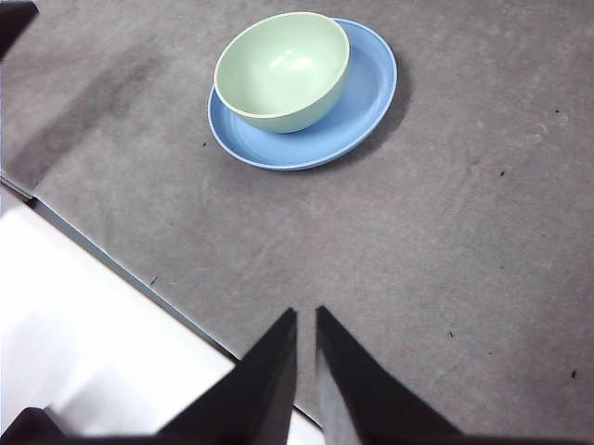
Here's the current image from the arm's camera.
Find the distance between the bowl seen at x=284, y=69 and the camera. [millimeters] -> The depth is 459 millimeters.
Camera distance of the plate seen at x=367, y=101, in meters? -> 0.426 meters or so.
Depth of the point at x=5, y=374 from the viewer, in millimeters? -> Roughly 391 millimeters from the viewpoint.
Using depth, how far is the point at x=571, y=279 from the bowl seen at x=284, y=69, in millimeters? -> The distance is about 337 millimeters.
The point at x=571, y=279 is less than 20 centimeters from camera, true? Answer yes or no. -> No.
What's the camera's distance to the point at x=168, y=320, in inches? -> The point at x=168, y=320 sits about 14.8 inches away.
